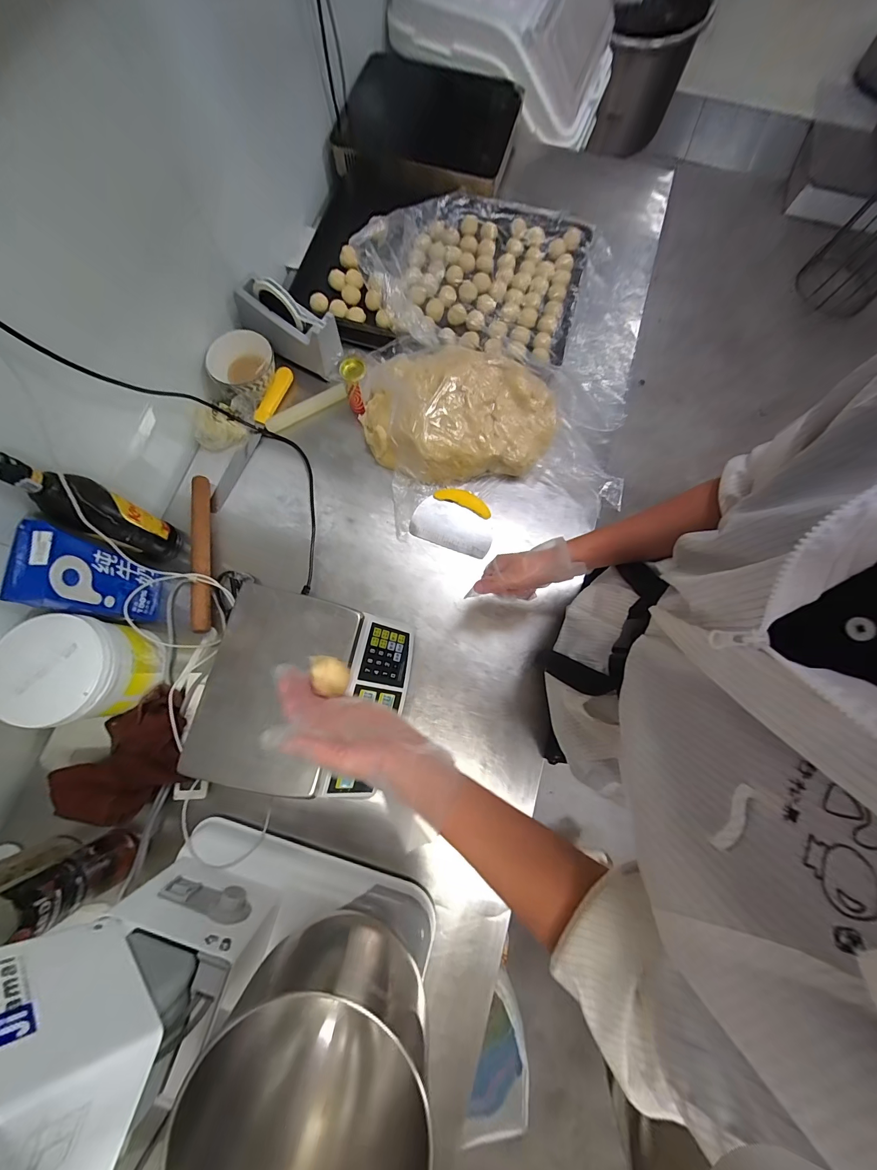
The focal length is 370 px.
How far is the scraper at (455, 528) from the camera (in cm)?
71.3
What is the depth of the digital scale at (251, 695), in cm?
58.9
